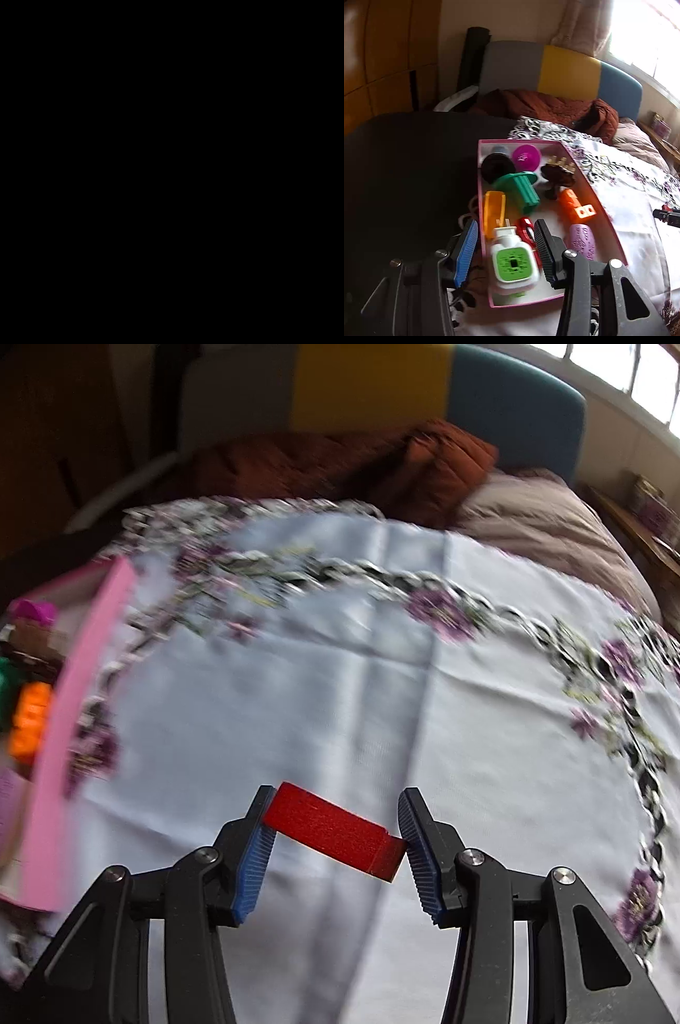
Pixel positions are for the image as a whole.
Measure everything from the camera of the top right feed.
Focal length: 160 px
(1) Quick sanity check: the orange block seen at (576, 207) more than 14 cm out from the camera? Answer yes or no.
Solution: yes
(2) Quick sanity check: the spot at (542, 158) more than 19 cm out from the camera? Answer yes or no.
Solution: yes
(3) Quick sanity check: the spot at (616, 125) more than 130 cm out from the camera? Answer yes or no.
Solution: no
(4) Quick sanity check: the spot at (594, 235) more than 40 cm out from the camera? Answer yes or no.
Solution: no
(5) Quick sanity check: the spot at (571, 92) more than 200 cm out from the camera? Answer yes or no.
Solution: no
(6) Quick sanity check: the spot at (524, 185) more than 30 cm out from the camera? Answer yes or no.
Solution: no
